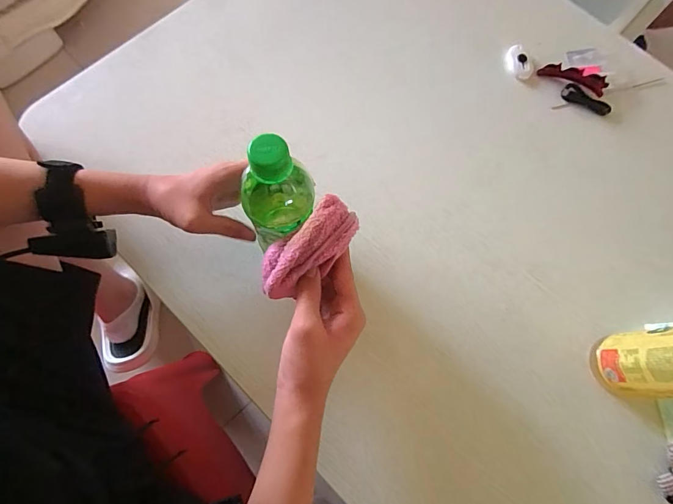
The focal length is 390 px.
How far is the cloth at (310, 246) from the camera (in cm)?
33.5
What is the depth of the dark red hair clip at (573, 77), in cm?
55.9
